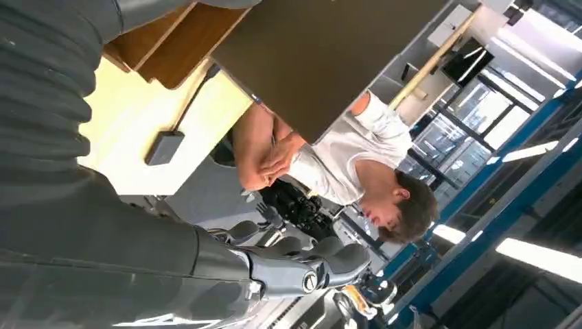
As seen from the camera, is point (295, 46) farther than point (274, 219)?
No

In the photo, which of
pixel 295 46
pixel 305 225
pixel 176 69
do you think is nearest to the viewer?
pixel 176 69

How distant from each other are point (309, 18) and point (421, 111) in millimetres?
2820

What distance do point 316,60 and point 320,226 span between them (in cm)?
194.4

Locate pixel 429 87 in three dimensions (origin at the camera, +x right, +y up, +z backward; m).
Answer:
(1.325, 0.763, -2.830)

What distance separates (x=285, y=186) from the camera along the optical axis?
2.381 metres

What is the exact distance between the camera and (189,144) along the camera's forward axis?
1.997ft

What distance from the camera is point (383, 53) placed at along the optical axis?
310mm

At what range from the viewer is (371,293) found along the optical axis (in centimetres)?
210.6

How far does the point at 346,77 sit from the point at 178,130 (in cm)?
34.9

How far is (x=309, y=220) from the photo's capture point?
218.6 centimetres

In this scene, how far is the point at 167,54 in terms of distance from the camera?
259mm

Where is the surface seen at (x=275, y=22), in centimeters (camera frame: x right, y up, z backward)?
(-2.1, 18.4, -37.6)

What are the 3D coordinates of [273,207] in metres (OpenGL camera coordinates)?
(-0.136, -0.304, -2.228)

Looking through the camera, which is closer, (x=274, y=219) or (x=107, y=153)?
(x=107, y=153)

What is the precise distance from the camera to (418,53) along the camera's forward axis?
257.0 centimetres

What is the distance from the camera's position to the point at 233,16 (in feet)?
0.825

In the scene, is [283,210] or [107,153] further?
[283,210]

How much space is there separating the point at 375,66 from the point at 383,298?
6.974ft

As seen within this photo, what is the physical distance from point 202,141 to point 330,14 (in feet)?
1.285

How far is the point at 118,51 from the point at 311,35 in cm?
20.9

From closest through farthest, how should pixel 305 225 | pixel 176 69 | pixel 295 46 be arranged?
pixel 176 69
pixel 295 46
pixel 305 225

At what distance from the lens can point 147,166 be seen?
0.554m
